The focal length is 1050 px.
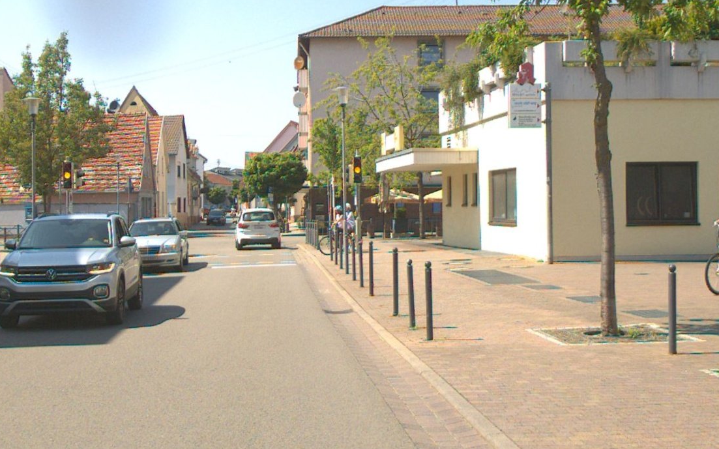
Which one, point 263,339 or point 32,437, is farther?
point 263,339

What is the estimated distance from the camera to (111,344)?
12.6m

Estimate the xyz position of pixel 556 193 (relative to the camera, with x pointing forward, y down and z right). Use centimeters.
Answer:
(2682, -74, 493)

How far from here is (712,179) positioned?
89.9 ft

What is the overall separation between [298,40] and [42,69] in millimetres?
30428

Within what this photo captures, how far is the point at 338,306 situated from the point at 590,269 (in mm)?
7974

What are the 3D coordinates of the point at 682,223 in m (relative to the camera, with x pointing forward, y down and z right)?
(27.35, -0.02, 8.19)

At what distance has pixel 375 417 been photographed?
815 cm

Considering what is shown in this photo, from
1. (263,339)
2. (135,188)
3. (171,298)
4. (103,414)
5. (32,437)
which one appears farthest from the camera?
(135,188)

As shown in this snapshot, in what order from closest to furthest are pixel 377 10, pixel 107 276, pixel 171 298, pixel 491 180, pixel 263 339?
pixel 263 339 → pixel 107 276 → pixel 171 298 → pixel 491 180 → pixel 377 10

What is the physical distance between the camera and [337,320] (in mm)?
16324

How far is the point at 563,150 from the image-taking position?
2682 cm

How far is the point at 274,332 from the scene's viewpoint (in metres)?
14.3

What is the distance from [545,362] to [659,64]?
18045mm

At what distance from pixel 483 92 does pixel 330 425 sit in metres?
24.7

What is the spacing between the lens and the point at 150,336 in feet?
44.2

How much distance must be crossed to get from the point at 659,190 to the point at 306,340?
16.4m

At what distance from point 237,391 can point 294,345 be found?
138 inches

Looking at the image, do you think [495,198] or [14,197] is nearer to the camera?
[495,198]

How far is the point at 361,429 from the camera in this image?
25.2 ft

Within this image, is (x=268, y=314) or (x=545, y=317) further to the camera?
(x=268, y=314)

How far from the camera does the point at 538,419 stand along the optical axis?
792 centimetres

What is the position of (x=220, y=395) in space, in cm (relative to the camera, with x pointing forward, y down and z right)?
(893, 139, -118)
